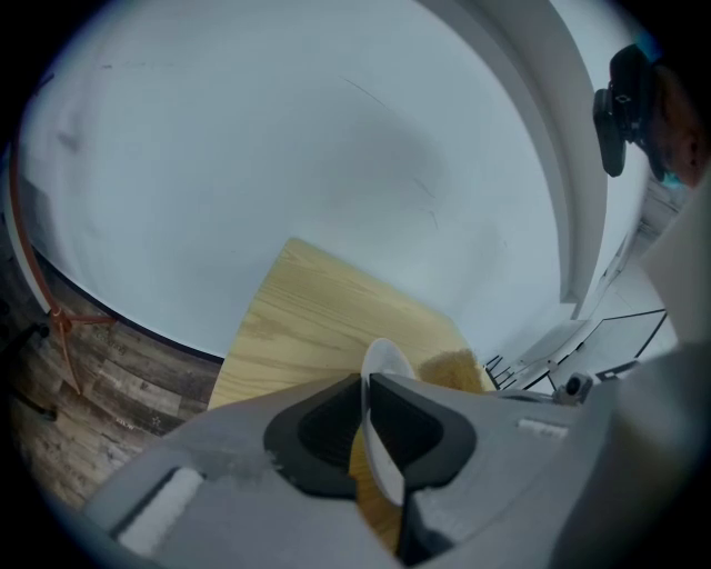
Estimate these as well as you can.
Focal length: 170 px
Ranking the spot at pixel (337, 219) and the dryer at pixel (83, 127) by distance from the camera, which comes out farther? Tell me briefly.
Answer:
This photo doesn't show any dryer.
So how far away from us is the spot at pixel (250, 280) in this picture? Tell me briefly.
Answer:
37.1 centimeters.
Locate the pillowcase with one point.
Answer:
This photo doesn't show any pillowcase.
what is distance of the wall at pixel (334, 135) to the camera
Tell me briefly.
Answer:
The wall at pixel (334, 135) sits about 23.0 centimeters away.
